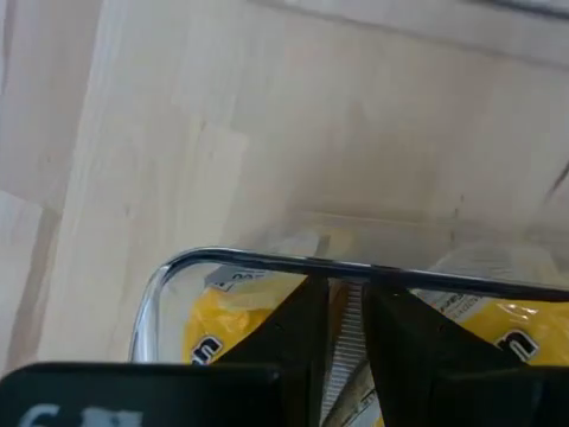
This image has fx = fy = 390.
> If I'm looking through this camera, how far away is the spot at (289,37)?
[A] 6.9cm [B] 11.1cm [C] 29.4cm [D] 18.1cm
[D] 18.1cm
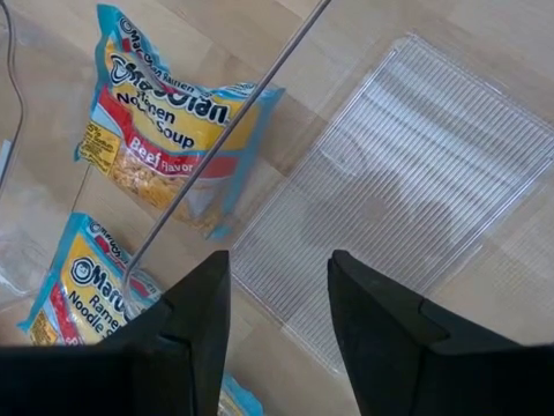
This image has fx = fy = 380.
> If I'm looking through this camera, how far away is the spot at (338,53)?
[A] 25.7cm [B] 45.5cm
[A] 25.7cm
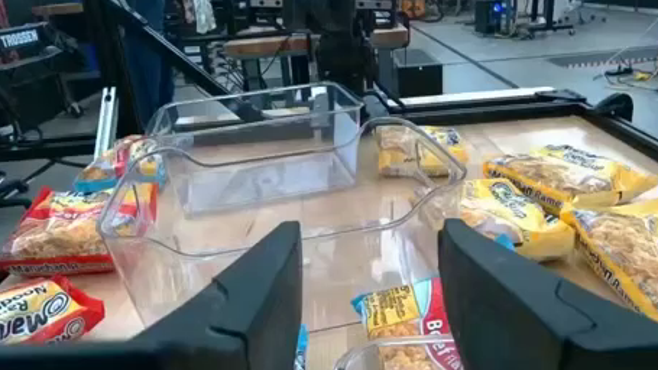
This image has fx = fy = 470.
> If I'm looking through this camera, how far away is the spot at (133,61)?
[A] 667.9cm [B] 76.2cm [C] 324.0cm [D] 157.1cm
[B] 76.2cm
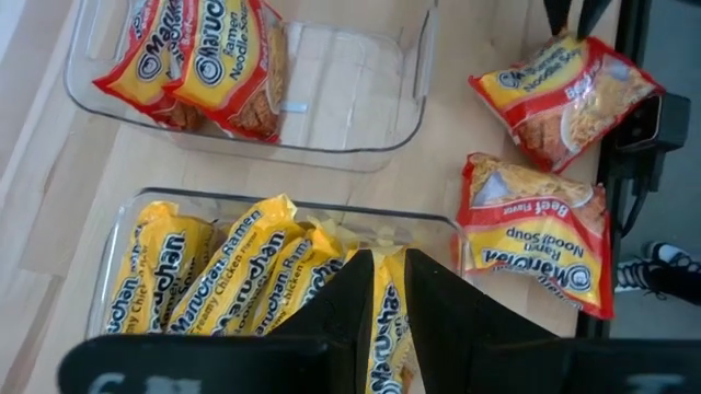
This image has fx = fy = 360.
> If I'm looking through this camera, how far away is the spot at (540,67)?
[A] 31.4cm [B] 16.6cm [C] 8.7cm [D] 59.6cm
[A] 31.4cm
